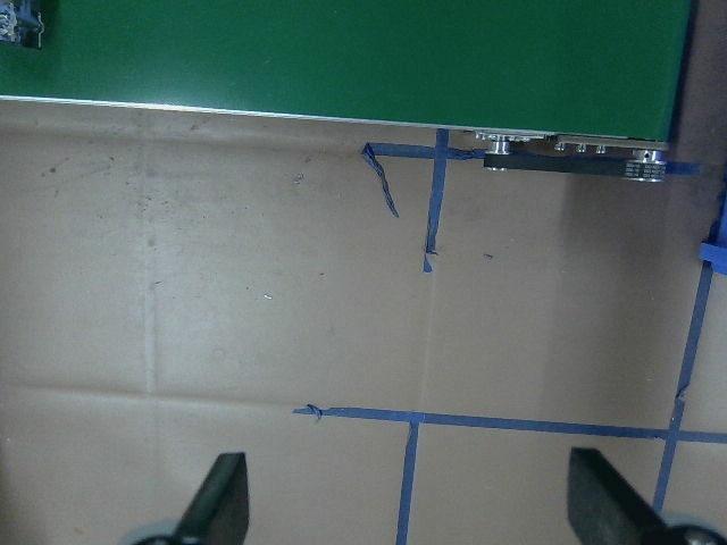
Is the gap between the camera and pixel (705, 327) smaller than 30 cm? No.
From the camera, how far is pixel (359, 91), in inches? 14.3 in.
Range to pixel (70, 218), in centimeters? Looks like 45.9 cm.
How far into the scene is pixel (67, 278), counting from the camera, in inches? 18.5 in.
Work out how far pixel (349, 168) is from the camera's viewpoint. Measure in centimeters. About 44.4 cm from the camera.
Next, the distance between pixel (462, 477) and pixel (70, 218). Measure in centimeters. That's roughly 42.6 cm.
